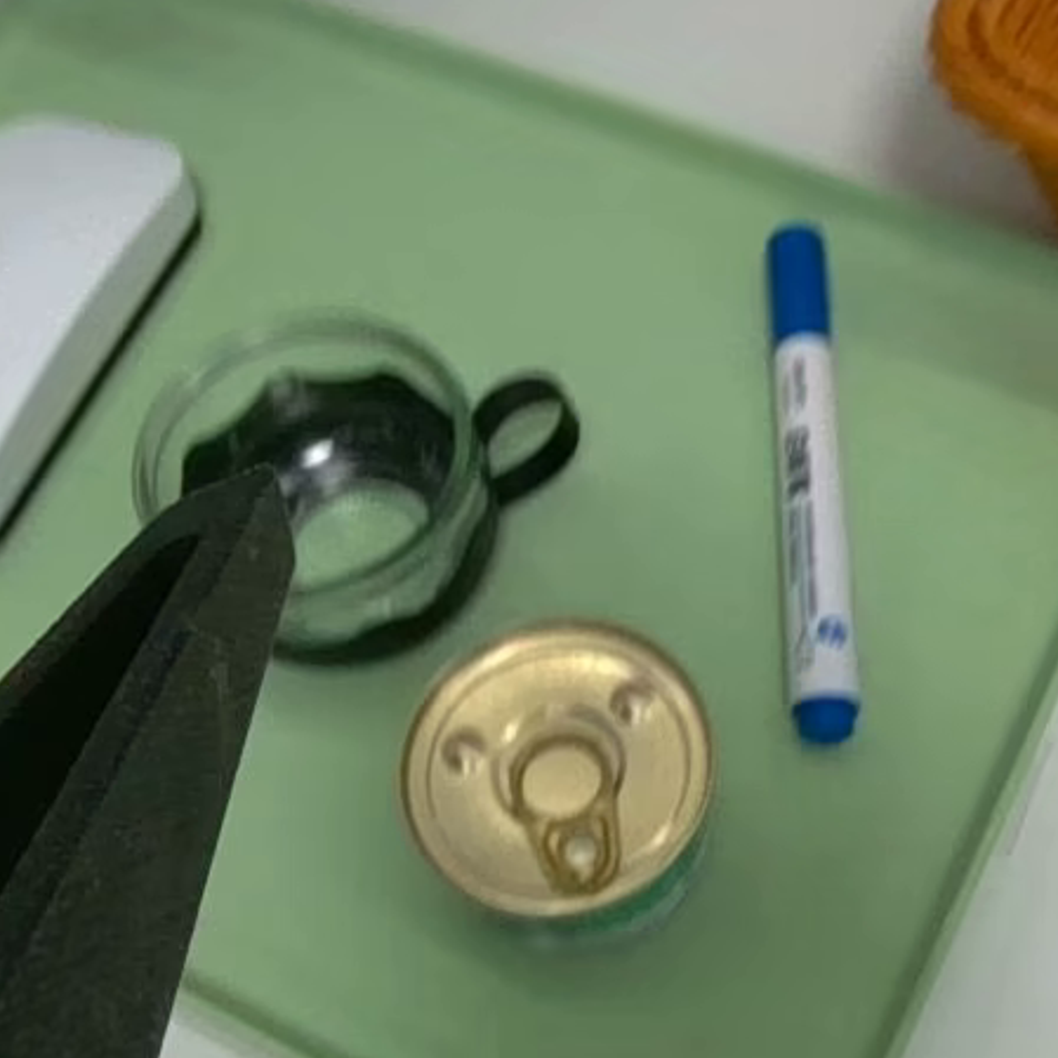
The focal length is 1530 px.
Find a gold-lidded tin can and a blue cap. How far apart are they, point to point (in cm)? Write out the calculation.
Gold-lidded tin can: pixel (564, 741), depth ≈ 32.2 cm
Blue cap: pixel (792, 246), depth ≈ 40.6 cm
Gap across the image ≈ 13.3 cm
Depth gap = 40.6 - 32.2 = 8.4 cm
Straight-line distance = √(gap across the image² + depth gap²) = √(13.3² + 8.4²) = 15.7 cm
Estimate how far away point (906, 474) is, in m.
0.39
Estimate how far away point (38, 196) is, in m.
0.41
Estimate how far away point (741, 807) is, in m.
0.35
